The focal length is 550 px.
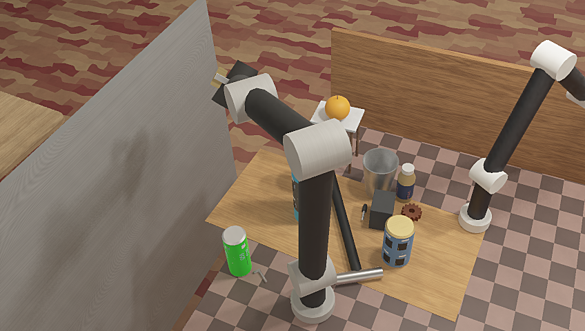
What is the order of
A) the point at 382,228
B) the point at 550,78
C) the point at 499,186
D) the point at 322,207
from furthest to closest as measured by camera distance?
the point at 382,228
the point at 499,186
the point at 550,78
the point at 322,207

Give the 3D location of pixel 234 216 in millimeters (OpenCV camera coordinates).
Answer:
(-149, 130, 1394)

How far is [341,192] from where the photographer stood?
1.434 meters

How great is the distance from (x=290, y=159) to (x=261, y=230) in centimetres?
57.0

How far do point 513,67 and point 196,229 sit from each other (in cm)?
112.9

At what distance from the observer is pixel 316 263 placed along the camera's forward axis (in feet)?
3.381

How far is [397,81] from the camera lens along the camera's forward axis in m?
1.612

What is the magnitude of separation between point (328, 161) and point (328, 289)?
498mm

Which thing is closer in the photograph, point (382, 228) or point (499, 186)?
point (499, 186)

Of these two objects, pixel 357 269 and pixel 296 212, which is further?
pixel 296 212

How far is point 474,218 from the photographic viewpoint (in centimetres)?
130.6

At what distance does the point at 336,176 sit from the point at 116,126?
1.904 ft

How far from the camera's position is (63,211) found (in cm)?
124.5

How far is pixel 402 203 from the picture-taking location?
1.398 metres

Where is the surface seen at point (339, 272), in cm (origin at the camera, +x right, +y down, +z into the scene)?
(10.6, 24.4, 124.1)

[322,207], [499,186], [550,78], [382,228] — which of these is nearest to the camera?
[322,207]

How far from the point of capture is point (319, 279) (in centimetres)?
108.8

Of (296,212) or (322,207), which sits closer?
(322,207)

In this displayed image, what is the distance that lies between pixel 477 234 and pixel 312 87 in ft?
5.397

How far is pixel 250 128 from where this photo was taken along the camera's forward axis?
103.47 inches

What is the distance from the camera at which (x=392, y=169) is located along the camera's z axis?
1387 mm

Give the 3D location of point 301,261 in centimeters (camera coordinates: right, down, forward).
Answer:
(1.8, 18.2, 104.2)

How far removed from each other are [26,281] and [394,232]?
2.664 ft
